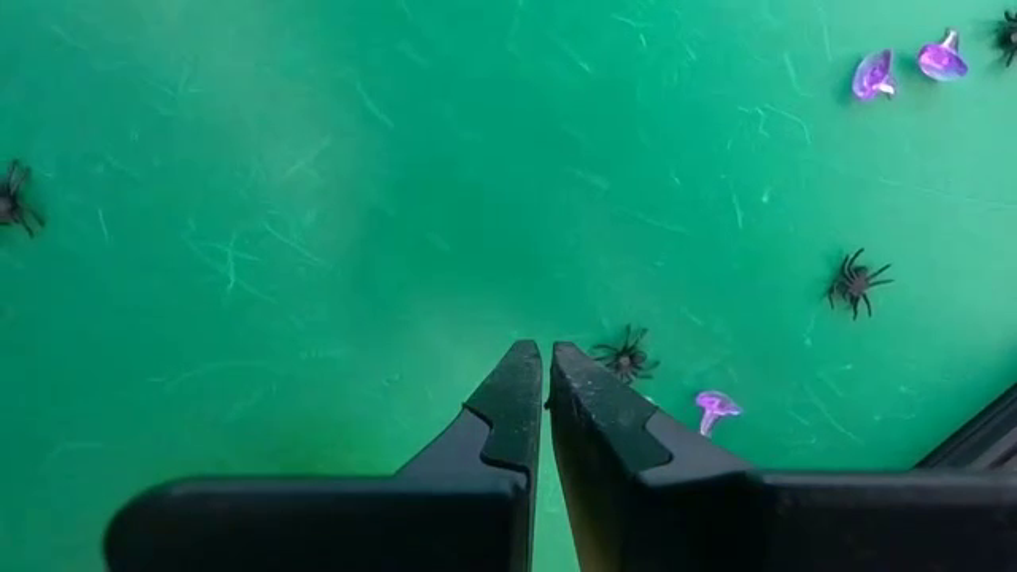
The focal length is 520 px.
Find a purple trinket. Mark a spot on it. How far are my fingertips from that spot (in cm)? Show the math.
Where the fingertips would meet: pixel (556, 370), depth ≈ 10.9 cm
Purple trinket: pixel (941, 62), depth ≈ 24.5 cm
Ahead = object depth − fingertip depth = 24.5 − 10.9 = 13.6 cm
Right of the fingertips ≈ 19.8 cm
Down from the fingertips ≈ -12.4 cm
Distance = √(ahead² + right² + down²) = √(13.6² + 19.8² + (-12.4)²) = 27.0 cm
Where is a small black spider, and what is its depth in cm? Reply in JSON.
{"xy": [626, 359], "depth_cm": 25.1}
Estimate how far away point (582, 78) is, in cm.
23.0
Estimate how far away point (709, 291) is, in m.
0.251
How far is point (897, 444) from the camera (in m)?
0.275
